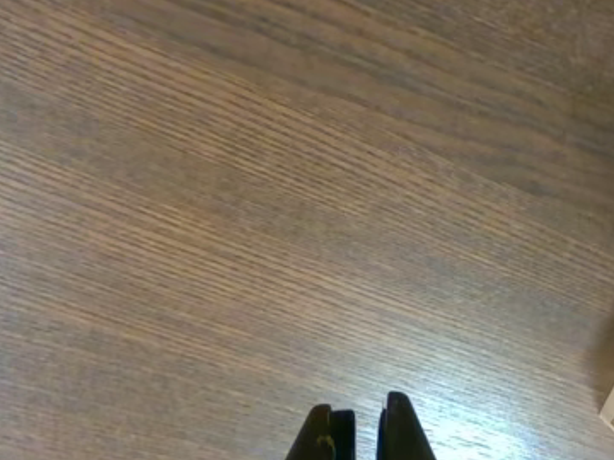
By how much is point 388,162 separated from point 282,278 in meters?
0.06

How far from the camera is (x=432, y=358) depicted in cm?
21.2

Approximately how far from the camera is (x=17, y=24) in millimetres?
171

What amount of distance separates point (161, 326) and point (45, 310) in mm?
38

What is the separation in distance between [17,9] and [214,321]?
4.53 inches

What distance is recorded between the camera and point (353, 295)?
7.97 inches

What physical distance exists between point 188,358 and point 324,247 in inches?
2.50

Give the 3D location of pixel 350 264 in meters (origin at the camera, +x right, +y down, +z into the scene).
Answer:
(0.016, 0.013, 0.199)

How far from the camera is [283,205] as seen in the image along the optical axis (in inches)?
7.56

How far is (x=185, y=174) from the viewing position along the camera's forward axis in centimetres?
18.6

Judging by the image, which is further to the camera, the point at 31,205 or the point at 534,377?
the point at 534,377

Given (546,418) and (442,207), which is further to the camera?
(546,418)

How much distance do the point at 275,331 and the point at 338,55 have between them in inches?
3.89

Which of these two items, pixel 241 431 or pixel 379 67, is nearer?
pixel 379 67

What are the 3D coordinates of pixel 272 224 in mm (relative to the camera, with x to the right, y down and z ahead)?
(-12, -2, 193)

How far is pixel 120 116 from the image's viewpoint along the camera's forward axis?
0.18m

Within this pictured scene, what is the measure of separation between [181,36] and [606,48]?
14.5 cm

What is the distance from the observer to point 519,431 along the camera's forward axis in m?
0.22

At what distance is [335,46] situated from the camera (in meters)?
0.18

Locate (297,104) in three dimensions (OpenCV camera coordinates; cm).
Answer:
(-0.3, -4.1, 18.4)

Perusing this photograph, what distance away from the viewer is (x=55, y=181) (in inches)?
7.21
